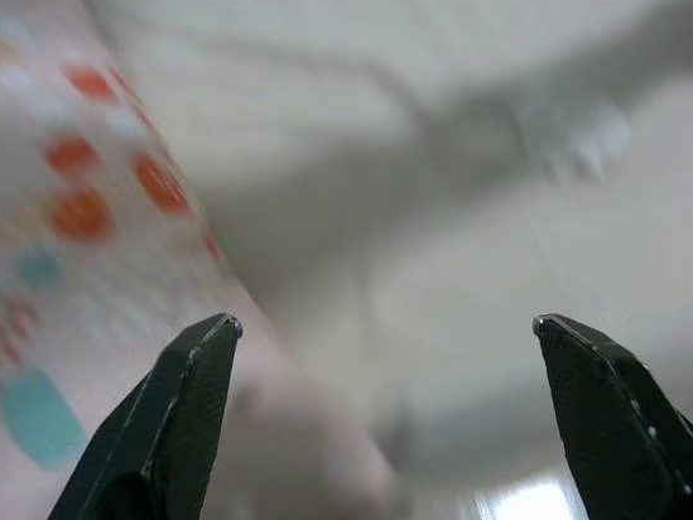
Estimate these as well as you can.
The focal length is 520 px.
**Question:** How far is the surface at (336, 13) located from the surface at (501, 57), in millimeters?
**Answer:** ~135mm.

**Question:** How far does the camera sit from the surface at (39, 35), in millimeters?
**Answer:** ~348mm.

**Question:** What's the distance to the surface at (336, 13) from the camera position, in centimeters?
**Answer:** ~40.6cm.

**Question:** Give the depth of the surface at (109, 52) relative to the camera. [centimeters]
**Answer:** ~38.5cm.

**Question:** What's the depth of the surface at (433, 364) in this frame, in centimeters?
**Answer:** ~36.1cm.

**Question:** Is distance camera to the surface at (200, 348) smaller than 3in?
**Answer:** No.

